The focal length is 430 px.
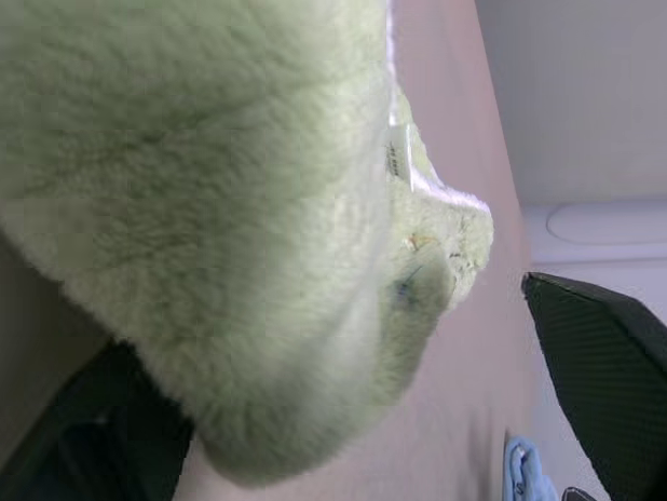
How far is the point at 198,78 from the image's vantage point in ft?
0.187

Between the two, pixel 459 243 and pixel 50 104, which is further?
pixel 459 243

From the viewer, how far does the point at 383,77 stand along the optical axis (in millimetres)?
66

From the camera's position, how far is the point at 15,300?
0.248ft

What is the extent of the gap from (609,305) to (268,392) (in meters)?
0.060

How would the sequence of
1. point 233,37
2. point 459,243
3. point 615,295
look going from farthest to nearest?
point 459,243 → point 615,295 → point 233,37

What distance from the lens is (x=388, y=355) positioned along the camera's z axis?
0.297 feet

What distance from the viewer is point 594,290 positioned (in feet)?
0.265

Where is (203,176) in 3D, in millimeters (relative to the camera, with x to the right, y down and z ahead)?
(-17, -10, 56)

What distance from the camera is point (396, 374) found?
9.0 cm

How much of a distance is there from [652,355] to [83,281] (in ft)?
0.275

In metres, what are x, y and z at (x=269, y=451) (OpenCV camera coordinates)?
(-0.009, 0.030, 0.062)

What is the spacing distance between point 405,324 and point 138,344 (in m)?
0.056

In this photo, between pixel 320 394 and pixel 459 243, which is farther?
pixel 459 243

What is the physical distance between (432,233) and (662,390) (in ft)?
0.219

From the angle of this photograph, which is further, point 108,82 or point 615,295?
point 615,295

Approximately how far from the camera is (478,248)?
0.500 feet

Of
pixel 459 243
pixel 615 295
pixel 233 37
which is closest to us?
pixel 233 37

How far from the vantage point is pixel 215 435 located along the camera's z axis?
2.44 inches

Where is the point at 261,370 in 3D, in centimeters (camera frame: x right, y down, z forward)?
(-1.0, 1.7, 5.8)

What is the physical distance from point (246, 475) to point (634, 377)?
0.203 feet

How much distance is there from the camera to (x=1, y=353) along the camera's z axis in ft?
0.243
